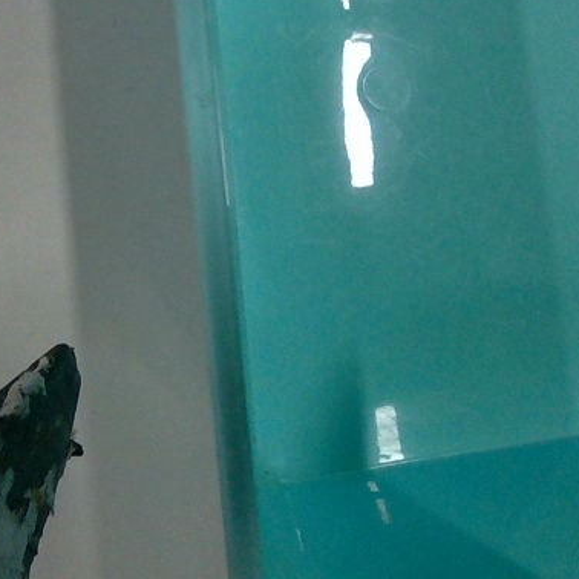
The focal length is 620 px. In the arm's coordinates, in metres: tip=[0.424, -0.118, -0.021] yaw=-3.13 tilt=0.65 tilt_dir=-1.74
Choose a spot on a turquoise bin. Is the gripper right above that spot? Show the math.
Turquoise bin: at (474, 58)
Where the gripper would land: (280, 332)
Gap right in the image ≈ 0.060 m
Gap up in the image ≈ 0.078 m
Image right, in the arm's axes = (cos(yaw), sin(yaw)) = (cos(-3.13), sin(-3.13)) = (-1.000, -0.012)
Image up, in the arm's axes = (-sin(yaw), cos(yaw)) = (0.012, -1.000)
Move = gap right × image right + gap up × image up = 0.060 × (-1.000, -0.012) + 0.078 × (0.012, -1.000) = (-0.059, -0.079) m
Target = tip + move = (0.424, -0.118) + (-0.059, -0.079) = (0.365, -0.197) m
Length of the move = √((-0.059)² + (-0.079)²) = 0.099 m
Lined up (within 0.02 m)? 0.099 ≥ 0.02, so no
